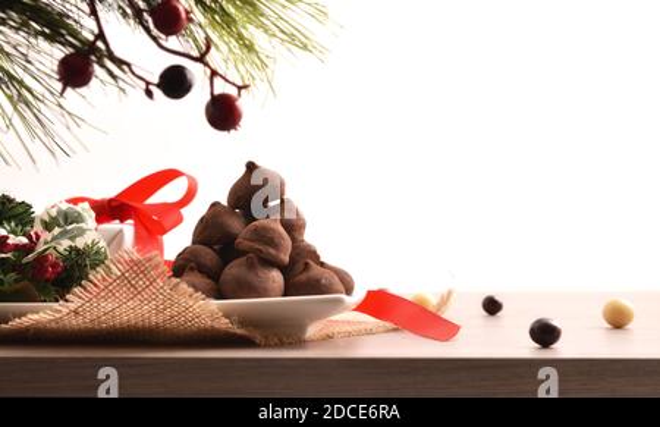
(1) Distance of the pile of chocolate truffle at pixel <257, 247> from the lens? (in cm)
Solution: 91.1 centimetres
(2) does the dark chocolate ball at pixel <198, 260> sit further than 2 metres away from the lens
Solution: Nope
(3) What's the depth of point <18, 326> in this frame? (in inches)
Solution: 34.5 inches
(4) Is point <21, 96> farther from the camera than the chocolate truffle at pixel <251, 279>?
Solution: Nope
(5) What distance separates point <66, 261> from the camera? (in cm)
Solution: 92.4 centimetres
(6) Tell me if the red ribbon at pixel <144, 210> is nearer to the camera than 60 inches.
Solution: Yep
